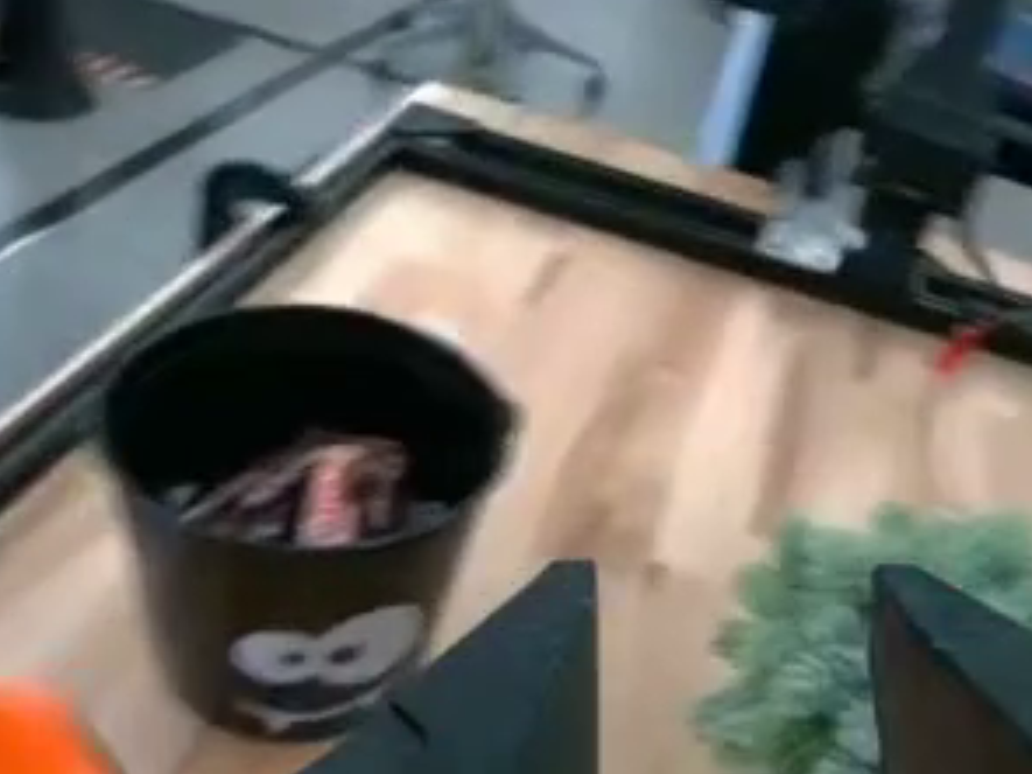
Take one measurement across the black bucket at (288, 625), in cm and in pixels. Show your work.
Real size ≈ 16.4 cm
Edge pixels: (188, 703), (354, 313)
Size in the image = sqrt((354 - 188)^2 + (703 - 313)^2) = 424 px
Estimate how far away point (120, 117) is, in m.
2.713
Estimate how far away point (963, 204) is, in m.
0.752
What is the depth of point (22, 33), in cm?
254.8
